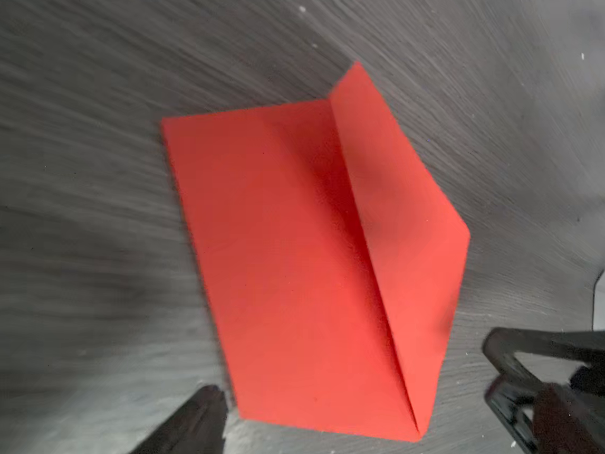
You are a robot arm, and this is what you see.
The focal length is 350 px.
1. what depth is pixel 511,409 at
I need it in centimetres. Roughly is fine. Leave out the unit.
15
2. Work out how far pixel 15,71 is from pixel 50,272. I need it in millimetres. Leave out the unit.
48
